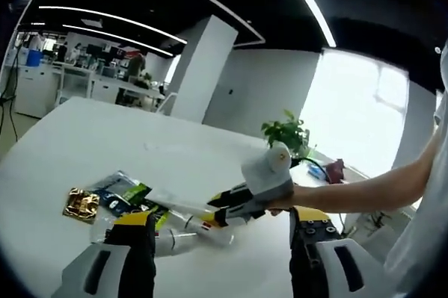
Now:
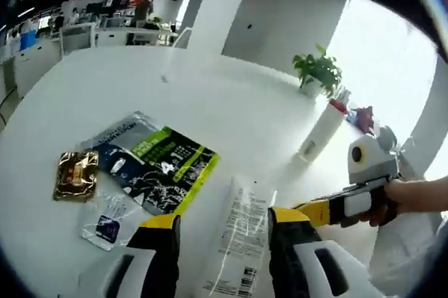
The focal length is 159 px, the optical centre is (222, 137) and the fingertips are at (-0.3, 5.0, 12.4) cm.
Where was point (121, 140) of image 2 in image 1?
[113, 189]
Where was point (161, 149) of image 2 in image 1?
[140, 196]
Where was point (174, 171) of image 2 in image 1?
[149, 210]
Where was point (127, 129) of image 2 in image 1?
[115, 182]
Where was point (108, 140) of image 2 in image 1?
[104, 188]
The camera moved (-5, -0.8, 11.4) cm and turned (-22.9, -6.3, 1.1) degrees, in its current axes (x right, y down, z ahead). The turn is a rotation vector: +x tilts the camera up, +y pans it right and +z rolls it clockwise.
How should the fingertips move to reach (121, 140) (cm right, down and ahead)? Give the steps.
In image 1: (113, 189)
Lens distortion: too large to triangulate
Depth ≈ 18.1 cm
Right of the camera ≈ -13.4 cm
Down from the camera ≈ 0.5 cm
Offset = (right, down, depth) − fingertips = (-13.4, 0.5, 18.1) − (-0.3, 5.0, 12.4) = (-13.1, -4.5, 5.7) cm
If I closed now, would that point be between the fingertips? no
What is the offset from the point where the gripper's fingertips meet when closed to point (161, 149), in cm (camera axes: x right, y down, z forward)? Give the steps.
In image 1: (140, 196)
Lens distortion: too large to triangulate
Depth ≈ 19.5 cm
Right of the camera ≈ -7.8 cm
Down from the camera ≈ 1.5 cm
Offset = (right, down, depth) − fingertips = (-7.8, 1.5, 19.5) − (-0.3, 5.0, 12.4) = (-7.5, -3.5, 7.1) cm
If I closed now, would that point be between the fingertips? no
